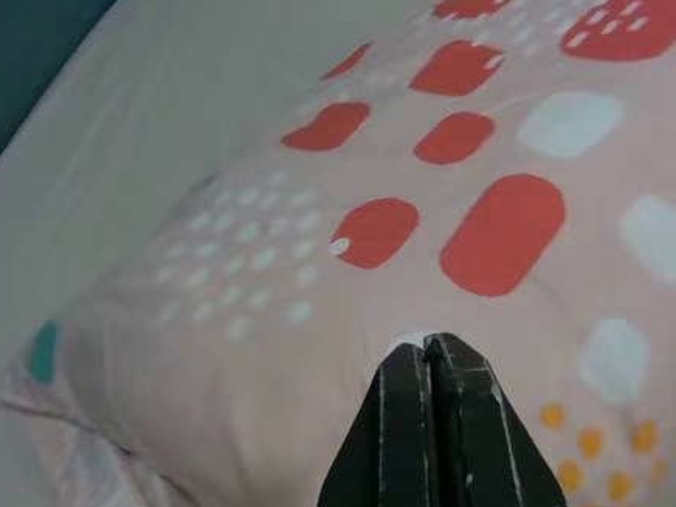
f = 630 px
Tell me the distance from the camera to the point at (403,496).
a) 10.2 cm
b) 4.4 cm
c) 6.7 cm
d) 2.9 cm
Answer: c) 6.7 cm
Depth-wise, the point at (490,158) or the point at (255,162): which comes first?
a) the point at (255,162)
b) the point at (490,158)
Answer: b) the point at (490,158)
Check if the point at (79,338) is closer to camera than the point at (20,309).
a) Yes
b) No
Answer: a) Yes
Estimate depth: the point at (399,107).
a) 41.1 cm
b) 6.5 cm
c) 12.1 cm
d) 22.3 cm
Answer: a) 41.1 cm
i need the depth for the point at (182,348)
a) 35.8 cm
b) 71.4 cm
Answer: a) 35.8 cm
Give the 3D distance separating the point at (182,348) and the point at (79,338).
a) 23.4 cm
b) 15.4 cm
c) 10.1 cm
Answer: c) 10.1 cm
